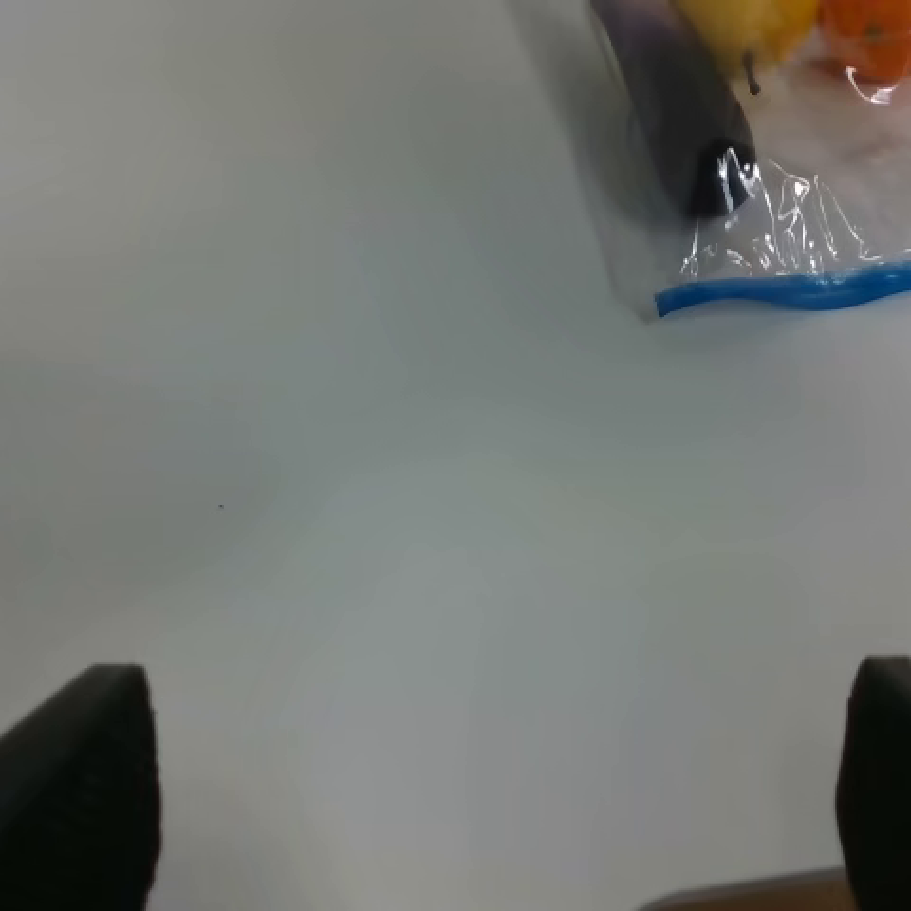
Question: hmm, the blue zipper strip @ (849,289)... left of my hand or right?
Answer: Right, that's it.

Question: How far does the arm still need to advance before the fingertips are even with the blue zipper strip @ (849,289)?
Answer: 31 centimeters along the approach axis.

